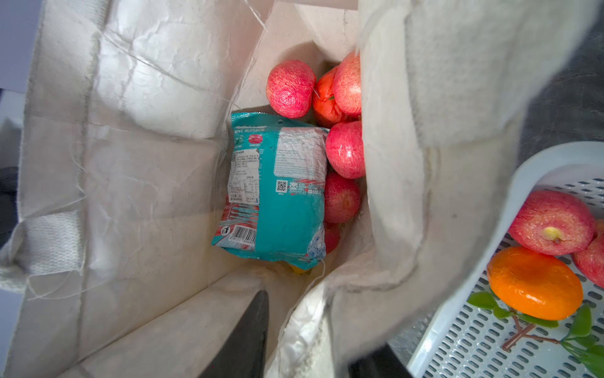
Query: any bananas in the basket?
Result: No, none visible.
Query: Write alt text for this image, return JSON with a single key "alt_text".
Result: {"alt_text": "View into an open off-white bag holding red fruit and a teal packet, next to a white perforated basket with more fruit"}
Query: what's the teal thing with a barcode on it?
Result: It's a sealed plastic packet, printed with label text and a barcode.
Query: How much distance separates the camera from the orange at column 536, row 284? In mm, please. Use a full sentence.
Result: In camera coordinates, the orange at column 536, row 284 has a depth of 191 mm.
